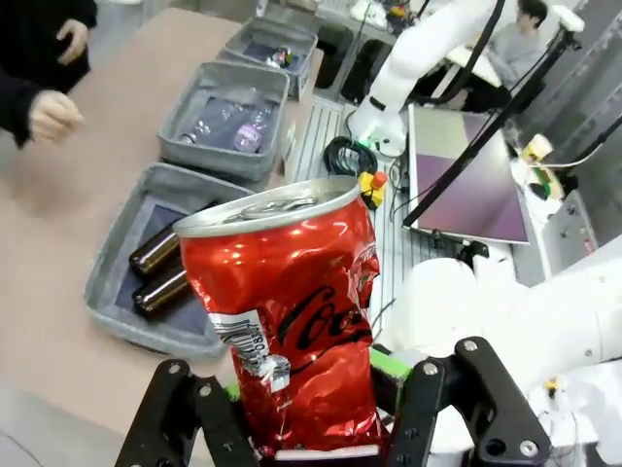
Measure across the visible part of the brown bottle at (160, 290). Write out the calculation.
Actual size: about 4.9 cm
Opposite edges: (154, 279), (171, 306)
Size in the image = sqrt((171 - 154)^2 + (306 - 279)^2) = 32 px
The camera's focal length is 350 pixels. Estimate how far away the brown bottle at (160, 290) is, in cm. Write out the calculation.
Distance from the camera = focal length * actual size / size in the image = 350 * 4.9 / 32 = 53.6 cm
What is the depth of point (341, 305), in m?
0.108
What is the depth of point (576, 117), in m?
2.629
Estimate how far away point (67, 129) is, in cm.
45.3
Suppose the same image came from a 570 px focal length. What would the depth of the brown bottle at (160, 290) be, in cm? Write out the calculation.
Distance from the camera = focal length * actual size / size in the image = 570 * 4.9 / 32 = 87.3 cm
